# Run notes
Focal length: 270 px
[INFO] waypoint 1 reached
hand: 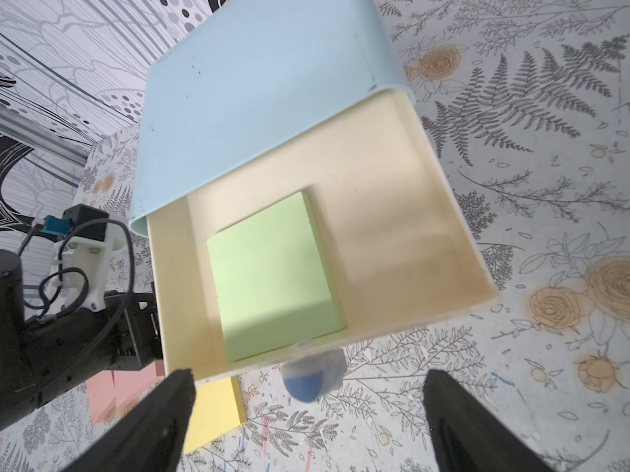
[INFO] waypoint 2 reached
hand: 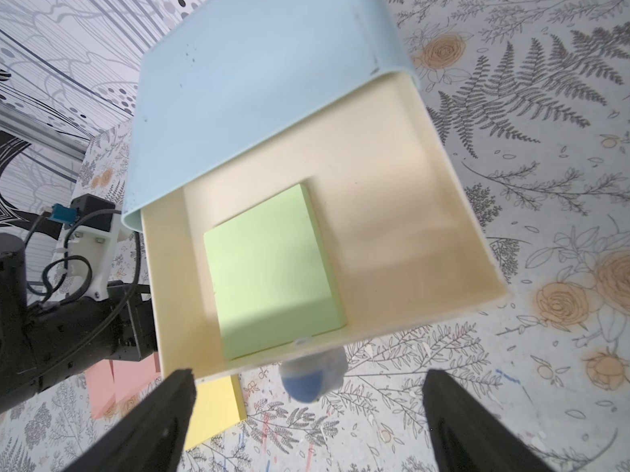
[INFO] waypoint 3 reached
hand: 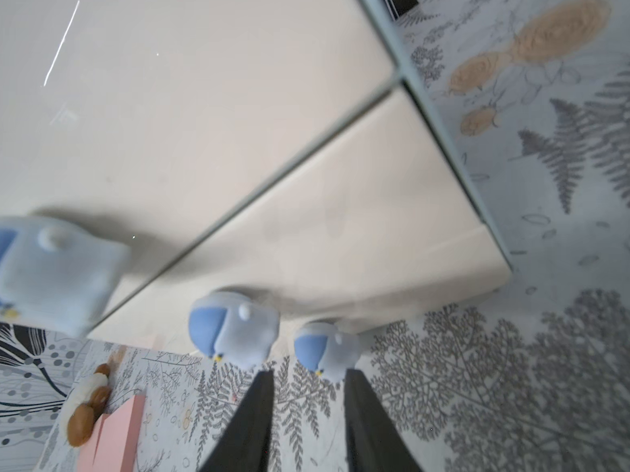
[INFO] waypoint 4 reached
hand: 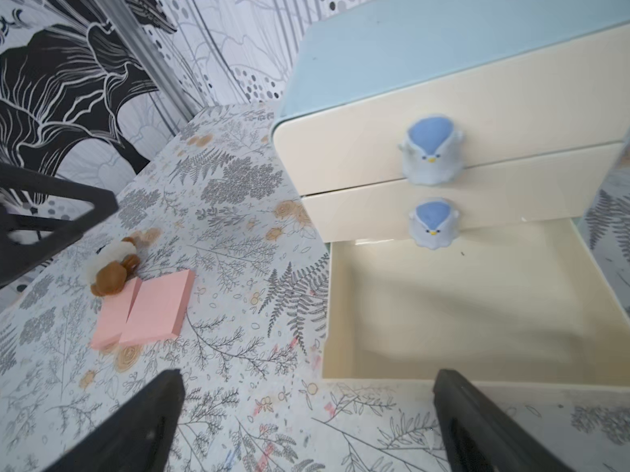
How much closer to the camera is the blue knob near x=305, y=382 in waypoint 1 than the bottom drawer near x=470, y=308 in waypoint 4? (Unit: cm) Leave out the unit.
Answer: 9.2
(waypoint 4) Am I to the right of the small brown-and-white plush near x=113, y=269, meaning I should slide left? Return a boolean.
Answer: True
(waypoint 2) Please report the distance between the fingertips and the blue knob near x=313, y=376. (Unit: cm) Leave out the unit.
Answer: 2.2
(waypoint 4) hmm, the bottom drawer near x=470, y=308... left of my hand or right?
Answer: right
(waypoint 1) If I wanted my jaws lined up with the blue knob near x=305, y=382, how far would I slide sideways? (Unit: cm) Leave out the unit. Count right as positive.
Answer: -0.2
